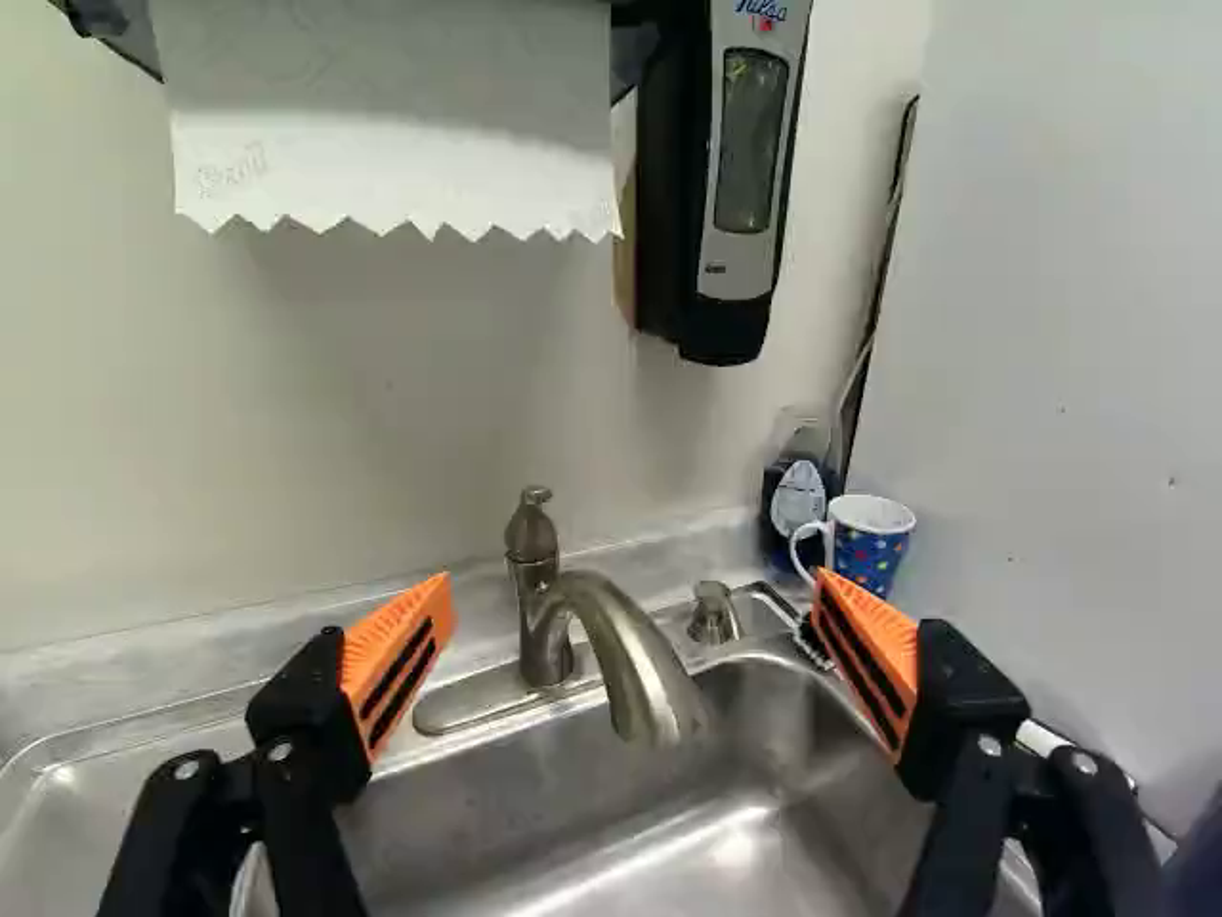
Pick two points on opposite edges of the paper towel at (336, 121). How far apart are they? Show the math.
Real size: about 19.9 cm
Edges: (170, 121), (608, 121)
Size in the image = 608 - 170 = 438 px
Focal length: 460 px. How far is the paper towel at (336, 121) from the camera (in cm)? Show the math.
Distance from the camera = focal length * real size / size in the image = 460 * 19.9 / 438 = 20.9 cm
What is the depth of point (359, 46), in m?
0.20
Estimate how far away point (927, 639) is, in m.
0.13
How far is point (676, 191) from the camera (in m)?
0.38
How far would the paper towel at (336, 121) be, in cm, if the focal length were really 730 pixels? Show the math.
Distance from the camera = focal length * real size / size in the image = 730 * 19.9 / 438 = 33.2 cm
